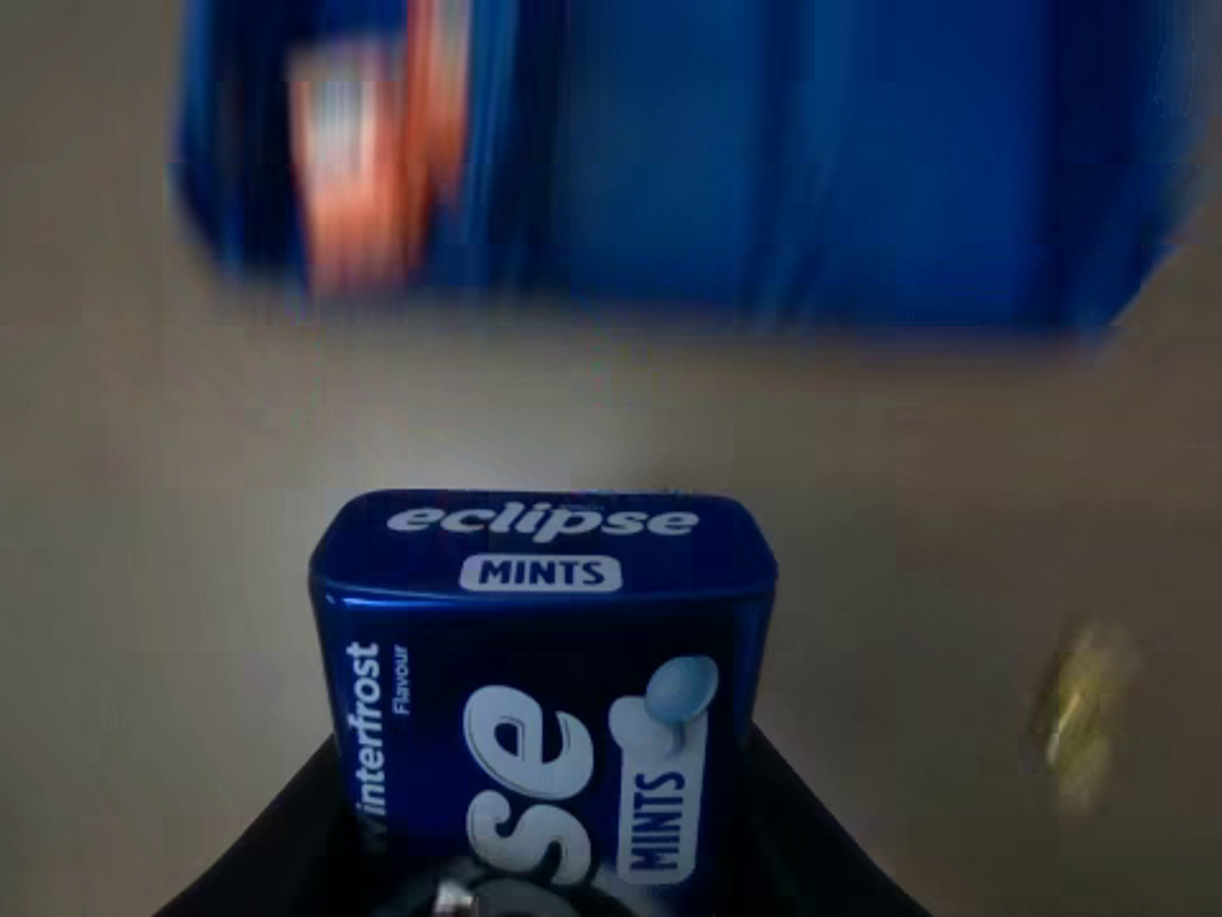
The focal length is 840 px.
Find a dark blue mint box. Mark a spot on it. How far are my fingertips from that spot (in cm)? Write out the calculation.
Where the fingertips would meet: at (568, 722), depth ≈ 9.9 cm
Dark blue mint box: at (546, 620), depth ≈ 6.3 cm
Forward = object depth - fingertip depth = 6.3 - 9.9 = -3.6 cm
Right of the fingertips ≈ -0.2 cm
Down from the fingertips ≈ -1.9 cm
Distance = sqrt(forward^2 + right^2 + down^2) = sqrt((-3.6)^2 + (-0.2)^2 + (-1.9)^2) = 4.1 cm
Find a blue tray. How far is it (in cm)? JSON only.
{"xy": [894, 164], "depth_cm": 31.9}
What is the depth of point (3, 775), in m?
0.328
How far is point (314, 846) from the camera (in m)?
0.062
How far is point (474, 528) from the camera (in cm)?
7.1
